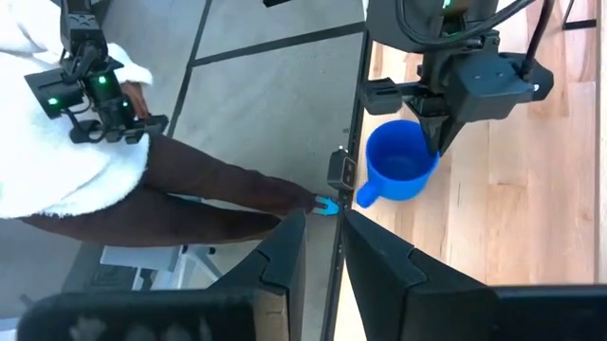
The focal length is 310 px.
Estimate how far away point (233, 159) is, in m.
1.84
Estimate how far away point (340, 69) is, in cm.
165.9
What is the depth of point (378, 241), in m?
0.08
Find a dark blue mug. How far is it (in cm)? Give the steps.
Pixel: (398, 165)
Edges: (393, 200), (408, 121)
Span in pixels = √((408 - 393)² + (200 - 121)²) = 80 px
Real span ≈ 10.3 cm
Depth = focal length · real span / span in pixels = 310 · 10.3 / 80 = 39.9 cm
